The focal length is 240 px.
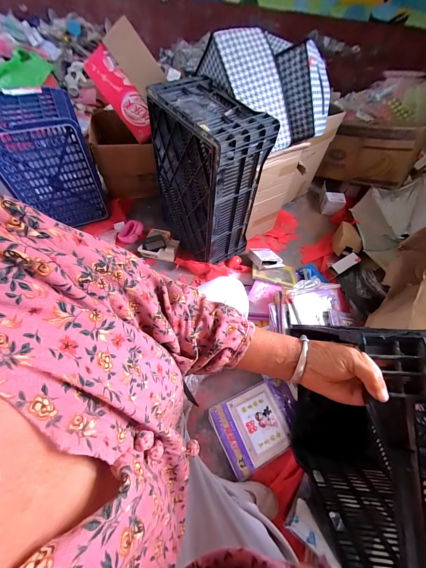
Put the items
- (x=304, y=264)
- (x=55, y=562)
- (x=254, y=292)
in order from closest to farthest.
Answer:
(x=55, y=562), (x=254, y=292), (x=304, y=264)

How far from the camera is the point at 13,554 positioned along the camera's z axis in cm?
11.4

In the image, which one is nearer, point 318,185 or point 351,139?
point 351,139

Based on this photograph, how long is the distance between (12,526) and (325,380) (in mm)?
279

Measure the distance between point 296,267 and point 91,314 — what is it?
3.802 feet

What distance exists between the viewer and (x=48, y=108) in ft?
2.861

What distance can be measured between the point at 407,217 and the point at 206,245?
1.193 meters

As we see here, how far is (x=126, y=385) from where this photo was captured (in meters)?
0.198

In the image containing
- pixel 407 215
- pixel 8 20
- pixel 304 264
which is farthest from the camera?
pixel 8 20

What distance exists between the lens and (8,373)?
0.412 feet

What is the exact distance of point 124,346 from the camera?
209 mm

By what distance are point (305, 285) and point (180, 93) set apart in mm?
789

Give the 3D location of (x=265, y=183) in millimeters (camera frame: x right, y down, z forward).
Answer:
(217, -416, 999)

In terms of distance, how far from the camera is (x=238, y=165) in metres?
0.760

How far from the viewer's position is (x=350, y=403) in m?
0.277

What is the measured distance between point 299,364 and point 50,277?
0.892 feet

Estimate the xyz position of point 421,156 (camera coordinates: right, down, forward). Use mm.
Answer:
(1410, -862, 1628)

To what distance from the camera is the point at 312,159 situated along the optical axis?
134.6 centimetres

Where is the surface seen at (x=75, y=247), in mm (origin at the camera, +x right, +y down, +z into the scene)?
(-106, -28, 185)

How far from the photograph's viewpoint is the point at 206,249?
101.2 cm

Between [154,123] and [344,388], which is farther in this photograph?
[154,123]

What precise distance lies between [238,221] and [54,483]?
0.951 meters
